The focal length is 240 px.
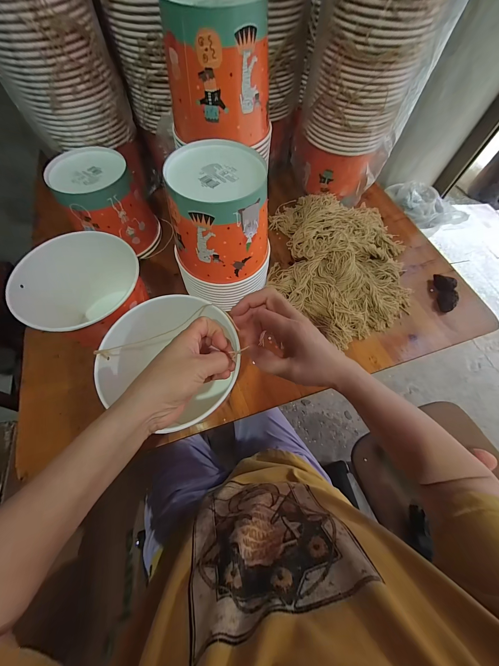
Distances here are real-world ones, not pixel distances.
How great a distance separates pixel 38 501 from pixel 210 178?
0.373 metres

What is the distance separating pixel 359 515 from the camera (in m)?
0.282

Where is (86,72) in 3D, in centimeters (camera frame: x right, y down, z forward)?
(-24.4, -38.9, 35.8)

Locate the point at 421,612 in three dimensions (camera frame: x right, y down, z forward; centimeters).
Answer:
(12.7, 20.7, 17.7)

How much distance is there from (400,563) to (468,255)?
2.058 meters

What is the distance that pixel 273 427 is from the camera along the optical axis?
22.16 inches

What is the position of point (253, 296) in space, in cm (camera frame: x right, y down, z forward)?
(0.4, -4.2, 27.4)

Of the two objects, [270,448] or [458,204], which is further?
[458,204]

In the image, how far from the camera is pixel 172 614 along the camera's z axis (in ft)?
0.661

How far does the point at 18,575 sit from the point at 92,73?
2.009 feet

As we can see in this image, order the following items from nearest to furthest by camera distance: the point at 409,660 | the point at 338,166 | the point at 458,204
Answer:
1. the point at 409,660
2. the point at 338,166
3. the point at 458,204

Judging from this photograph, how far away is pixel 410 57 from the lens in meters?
0.349

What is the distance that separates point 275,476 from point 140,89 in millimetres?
723

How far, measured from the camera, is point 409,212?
1.000m

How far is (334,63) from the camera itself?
372 millimetres

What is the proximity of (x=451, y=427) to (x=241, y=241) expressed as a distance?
0.768 m

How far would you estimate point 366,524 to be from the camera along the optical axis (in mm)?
267

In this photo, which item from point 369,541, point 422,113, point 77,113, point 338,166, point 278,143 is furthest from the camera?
point 422,113

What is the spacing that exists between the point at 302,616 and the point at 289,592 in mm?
17

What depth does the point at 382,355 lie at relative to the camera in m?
0.427

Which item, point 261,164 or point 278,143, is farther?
point 278,143

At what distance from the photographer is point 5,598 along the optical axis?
0.605 feet

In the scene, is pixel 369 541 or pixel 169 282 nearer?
pixel 369 541
